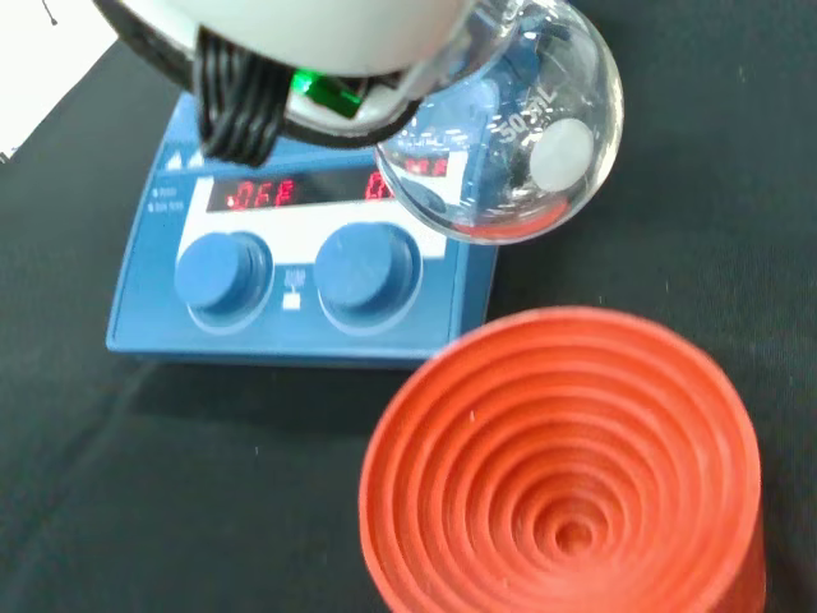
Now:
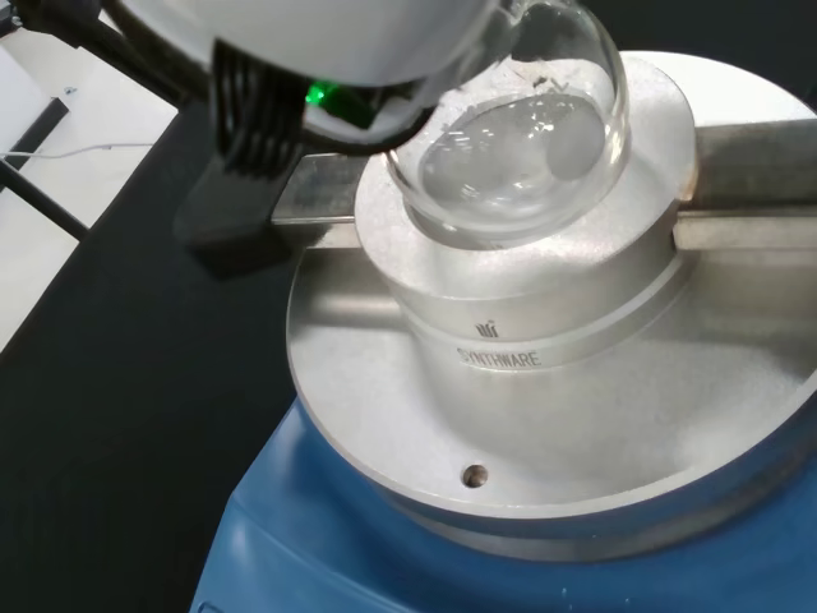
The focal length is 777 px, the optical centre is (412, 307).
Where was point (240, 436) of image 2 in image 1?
hidden
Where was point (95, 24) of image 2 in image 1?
out of view
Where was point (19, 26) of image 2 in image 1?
out of view
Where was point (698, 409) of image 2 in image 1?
out of view
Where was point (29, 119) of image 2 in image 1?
out of view
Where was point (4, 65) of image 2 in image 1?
out of view
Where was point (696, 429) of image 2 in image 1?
out of view
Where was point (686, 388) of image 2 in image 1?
out of view
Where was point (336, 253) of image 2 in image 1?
out of view
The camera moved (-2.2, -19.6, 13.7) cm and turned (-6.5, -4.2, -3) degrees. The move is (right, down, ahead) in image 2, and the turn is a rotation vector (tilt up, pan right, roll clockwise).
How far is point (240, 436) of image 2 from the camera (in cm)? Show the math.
In image 1: hidden, so can't triangulate
Depth by eye ≈ 31.4 cm
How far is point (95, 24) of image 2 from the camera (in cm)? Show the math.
In image 1: out of view, so can't triangulate
Depth by eye ≈ 47.3 cm
